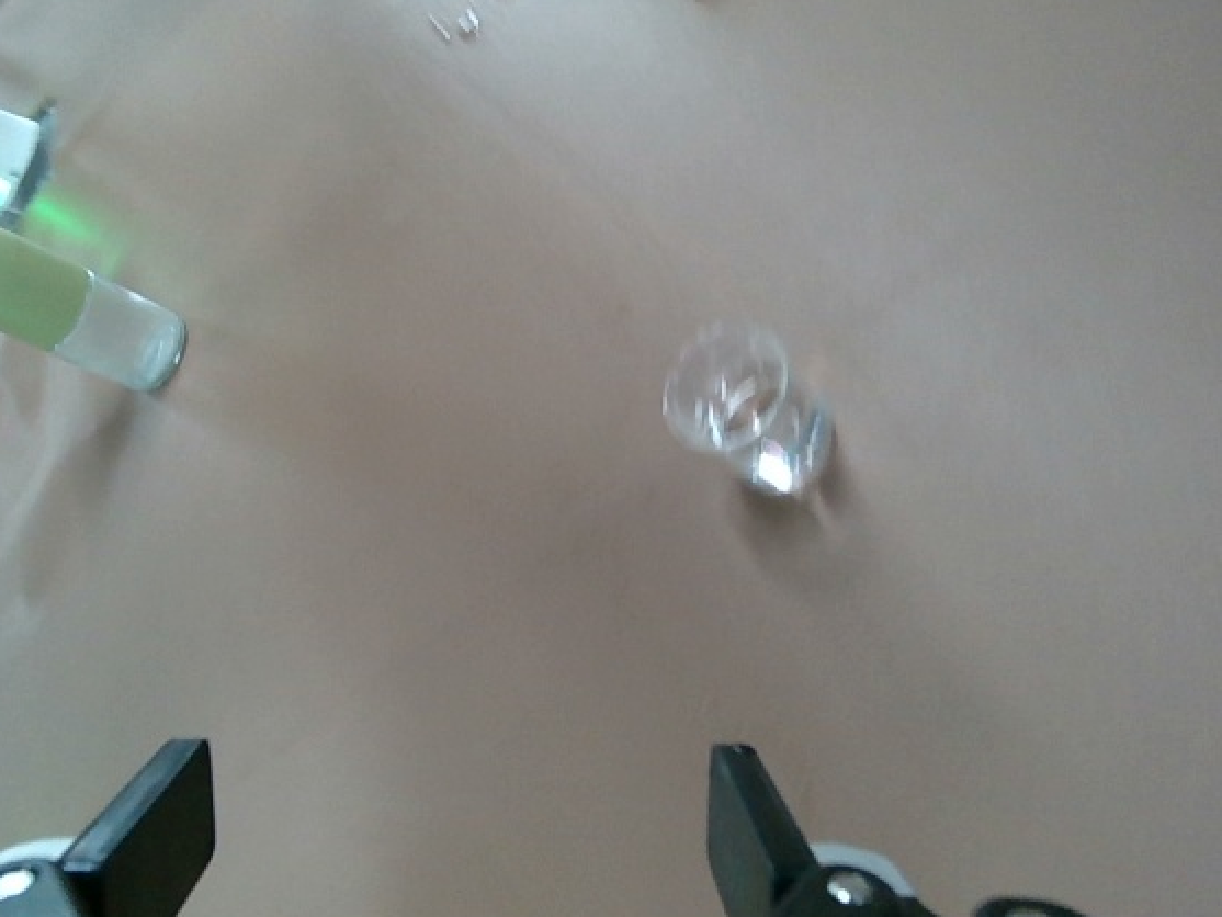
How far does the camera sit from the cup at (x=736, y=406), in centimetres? Looks like 37 centimetres.
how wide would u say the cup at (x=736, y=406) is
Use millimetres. That'd be about 50 millimetres.
